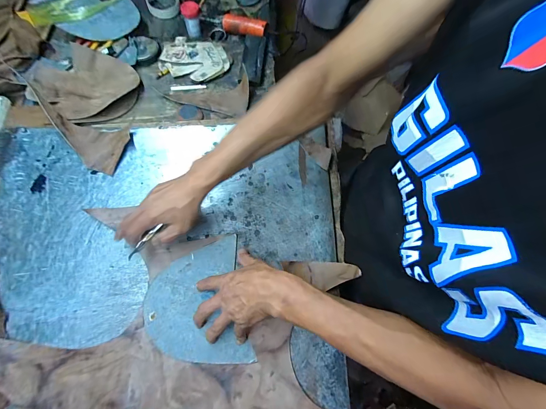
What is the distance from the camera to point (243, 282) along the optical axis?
37.4cm

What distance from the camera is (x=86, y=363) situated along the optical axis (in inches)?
16.47

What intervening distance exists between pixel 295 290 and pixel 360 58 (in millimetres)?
269

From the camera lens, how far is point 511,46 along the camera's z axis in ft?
0.569

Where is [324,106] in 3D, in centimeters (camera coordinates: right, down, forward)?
(6.9, -13.1, 37.6)

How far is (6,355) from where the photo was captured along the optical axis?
16.22 inches

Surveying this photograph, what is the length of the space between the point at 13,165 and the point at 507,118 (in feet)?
2.464

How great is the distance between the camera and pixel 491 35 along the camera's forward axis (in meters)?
0.183

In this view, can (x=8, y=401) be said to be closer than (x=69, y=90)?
Yes

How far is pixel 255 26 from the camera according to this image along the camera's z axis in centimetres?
70.4

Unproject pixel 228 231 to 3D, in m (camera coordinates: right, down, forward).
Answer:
(-0.078, 0.047, 0.496)

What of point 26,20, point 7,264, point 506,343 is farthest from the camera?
point 26,20

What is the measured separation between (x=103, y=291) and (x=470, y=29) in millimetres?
555

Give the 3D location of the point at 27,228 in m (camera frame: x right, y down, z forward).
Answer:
(-0.436, 0.043, 0.501)

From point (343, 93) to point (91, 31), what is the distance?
66.7cm

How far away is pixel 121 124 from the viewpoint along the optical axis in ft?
1.932

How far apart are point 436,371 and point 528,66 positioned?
0.247m

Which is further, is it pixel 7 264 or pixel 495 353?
pixel 7 264

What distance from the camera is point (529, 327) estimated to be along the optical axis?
194 millimetres

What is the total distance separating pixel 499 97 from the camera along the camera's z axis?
0.185 meters

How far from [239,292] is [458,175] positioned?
27.9cm

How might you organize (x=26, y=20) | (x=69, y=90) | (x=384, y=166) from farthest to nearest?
(x=26, y=20)
(x=69, y=90)
(x=384, y=166)

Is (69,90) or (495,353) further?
(69,90)
